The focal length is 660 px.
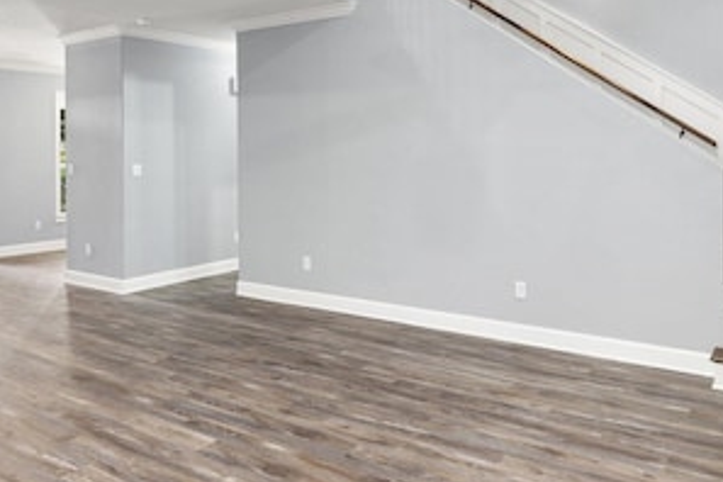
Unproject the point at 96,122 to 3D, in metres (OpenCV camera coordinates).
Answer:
(-2.70, -1.21, 6.39)

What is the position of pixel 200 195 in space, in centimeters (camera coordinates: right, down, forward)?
(-178, -52, 709)

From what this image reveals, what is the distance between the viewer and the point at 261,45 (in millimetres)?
5905

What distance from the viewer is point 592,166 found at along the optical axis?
4526 millimetres

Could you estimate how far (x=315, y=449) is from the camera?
10.6 ft

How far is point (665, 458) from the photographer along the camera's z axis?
10.6 feet

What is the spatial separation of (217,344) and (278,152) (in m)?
1.92

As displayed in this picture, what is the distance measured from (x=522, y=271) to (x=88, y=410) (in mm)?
2984

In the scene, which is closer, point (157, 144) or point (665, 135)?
point (665, 135)

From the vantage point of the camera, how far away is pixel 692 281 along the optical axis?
4310mm

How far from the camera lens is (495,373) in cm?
431

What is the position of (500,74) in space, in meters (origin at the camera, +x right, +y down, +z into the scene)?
(0.99, -1.23, 4.78)

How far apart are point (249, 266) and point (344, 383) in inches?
94.5

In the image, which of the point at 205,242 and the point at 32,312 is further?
the point at 205,242

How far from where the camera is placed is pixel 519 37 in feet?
15.6

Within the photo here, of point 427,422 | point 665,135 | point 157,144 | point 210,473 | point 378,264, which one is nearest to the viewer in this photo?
point 210,473

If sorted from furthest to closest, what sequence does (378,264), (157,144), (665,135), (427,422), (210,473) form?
(157,144) → (378,264) → (665,135) → (427,422) → (210,473)

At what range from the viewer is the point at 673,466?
3.17 metres

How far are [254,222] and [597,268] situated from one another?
302 cm

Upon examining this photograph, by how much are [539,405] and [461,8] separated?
2.83 metres

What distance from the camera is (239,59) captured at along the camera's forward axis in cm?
606

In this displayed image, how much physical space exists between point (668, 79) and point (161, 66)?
15.2ft

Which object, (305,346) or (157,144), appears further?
(157,144)
